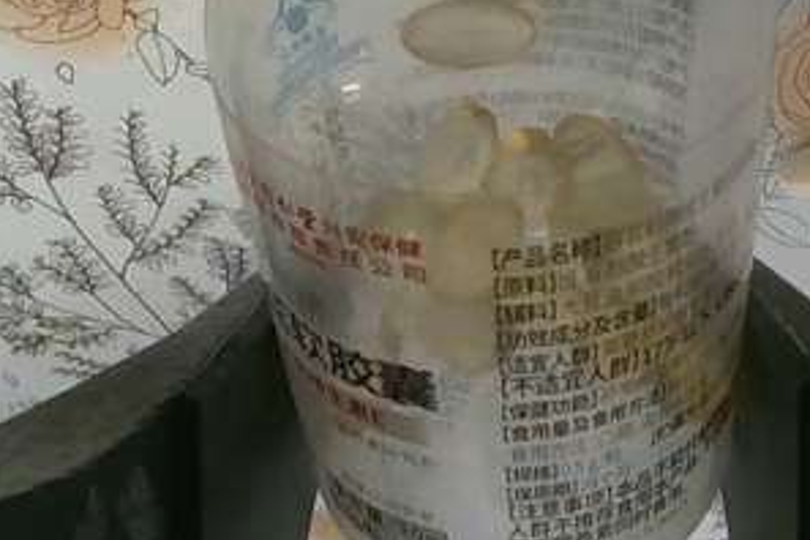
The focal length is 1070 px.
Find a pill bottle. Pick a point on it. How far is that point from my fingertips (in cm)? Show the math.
Where the fingertips would meet: at (510, 268), depth ≈ 14.9 cm
Pill bottle: at (492, 23), depth ≈ 7.5 cm
Ahead = object depth - fingertip depth = 7.5 - 14.9 = -7.4 cm
Right of the fingertips ≈ 0.0 cm
Down from the fingertips ≈ -2.7 cm
Total distance = √(ahead² + right² + down²) = √((-7.4)² + 0.0² + (-2.7)²) = 7.9 cm
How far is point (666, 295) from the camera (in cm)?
8.9
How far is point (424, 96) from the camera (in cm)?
7.6
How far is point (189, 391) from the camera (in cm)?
9.1
